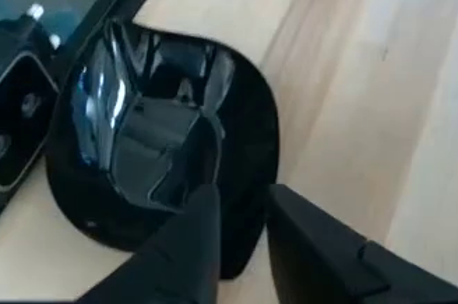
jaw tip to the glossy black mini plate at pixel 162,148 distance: 2.6 inches
